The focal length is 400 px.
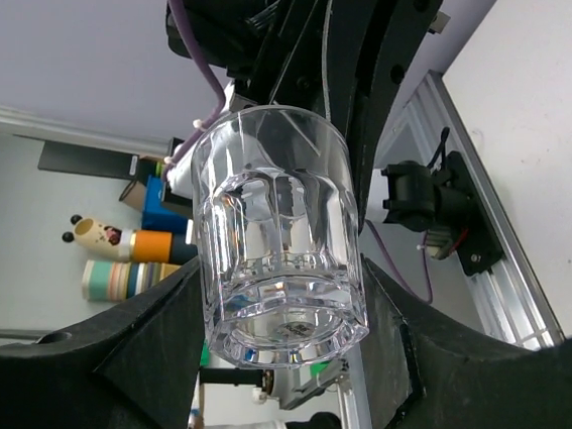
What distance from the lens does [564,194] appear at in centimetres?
45.0

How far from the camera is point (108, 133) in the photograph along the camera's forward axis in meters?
0.803

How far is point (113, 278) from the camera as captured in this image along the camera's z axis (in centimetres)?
239.1

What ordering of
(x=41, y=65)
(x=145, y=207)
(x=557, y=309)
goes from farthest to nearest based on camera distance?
1. (x=145, y=207)
2. (x=41, y=65)
3. (x=557, y=309)

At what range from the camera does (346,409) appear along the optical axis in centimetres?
87.6

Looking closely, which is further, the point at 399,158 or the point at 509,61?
the point at 399,158

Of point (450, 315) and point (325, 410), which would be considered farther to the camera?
point (325, 410)

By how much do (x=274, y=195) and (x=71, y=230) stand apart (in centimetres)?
292.0

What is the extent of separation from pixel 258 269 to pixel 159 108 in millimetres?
721

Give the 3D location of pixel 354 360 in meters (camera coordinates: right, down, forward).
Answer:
(0.152, 0.324, 0.873)

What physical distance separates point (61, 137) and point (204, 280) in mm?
803

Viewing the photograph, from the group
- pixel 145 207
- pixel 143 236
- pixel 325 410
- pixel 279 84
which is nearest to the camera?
pixel 279 84

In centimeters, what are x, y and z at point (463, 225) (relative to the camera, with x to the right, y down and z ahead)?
(26.3, 1.6, 57.8)

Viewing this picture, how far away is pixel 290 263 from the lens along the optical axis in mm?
112

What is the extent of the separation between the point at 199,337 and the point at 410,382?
0.239 feet

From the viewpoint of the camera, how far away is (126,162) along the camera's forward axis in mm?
932

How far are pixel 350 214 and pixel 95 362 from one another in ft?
0.287

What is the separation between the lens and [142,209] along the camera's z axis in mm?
2789

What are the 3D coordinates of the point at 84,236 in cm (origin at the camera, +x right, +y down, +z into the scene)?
(-126.4, 13.9, 250.8)

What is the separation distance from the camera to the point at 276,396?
3.720 feet

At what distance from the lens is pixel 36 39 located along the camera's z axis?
65.2 centimetres

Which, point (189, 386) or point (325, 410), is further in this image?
point (325, 410)

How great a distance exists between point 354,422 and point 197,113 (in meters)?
0.713
